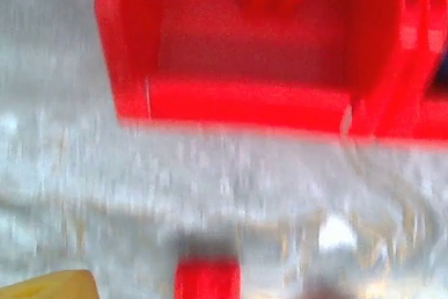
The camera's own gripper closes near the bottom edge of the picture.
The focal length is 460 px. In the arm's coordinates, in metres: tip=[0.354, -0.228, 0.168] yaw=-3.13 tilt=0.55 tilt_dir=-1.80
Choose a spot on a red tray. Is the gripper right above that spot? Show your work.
Red tray: pixel (250, 94)
Where the gripper would land: (244, 213)
Error right in the picture ≈ 0.000 m
Error up in the picture ≈ 0.056 m
Picture right, in the arm's axes = (cos(yaw), sin(yaw)) = (cos(-3.13), sin(-3.13)) = (-1.000, -0.012)
Picture up, in the arm's axes = (-sin(yaw), cos(yaw)) = (0.012, -1.000)
Move = error right × picture right + error up × picture up = 0.000 × (-1.000, -0.012) + 0.056 × (0.012, -1.000) = (0.001, -0.056) m
Goal = tip + move = (0.354, -0.228) + (0.001, -0.056) = (0.355, -0.284) m
Length of the move = √(0.001² + (-0.056)²) = 0.056 m
Lined up (within 0.02 m)? 0.056 ≥ 0.02, so no
